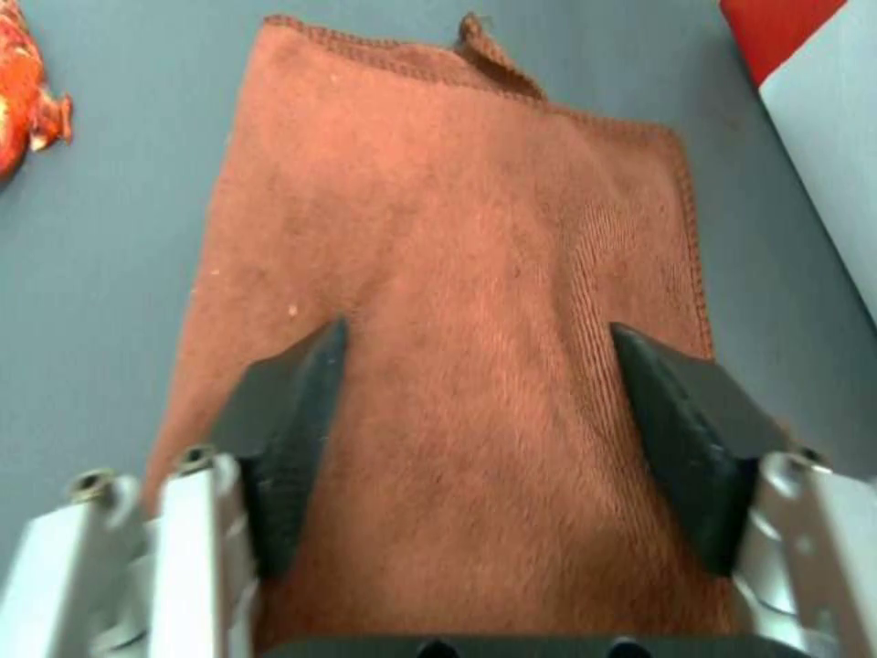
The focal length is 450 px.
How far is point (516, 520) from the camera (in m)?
0.121
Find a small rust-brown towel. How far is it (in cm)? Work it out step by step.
Location: (406, 190)
Edges: (183, 334), (705, 318)
Size in the image = √((705 - 183)² + (334 - 318)²) = 522 px
Actual size ≈ 17.2 cm
Distance = focal length · actual size / size in the image = 450 · 17.2 / 522 = 14.8 cm
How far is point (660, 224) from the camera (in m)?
0.168
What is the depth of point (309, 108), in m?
0.174
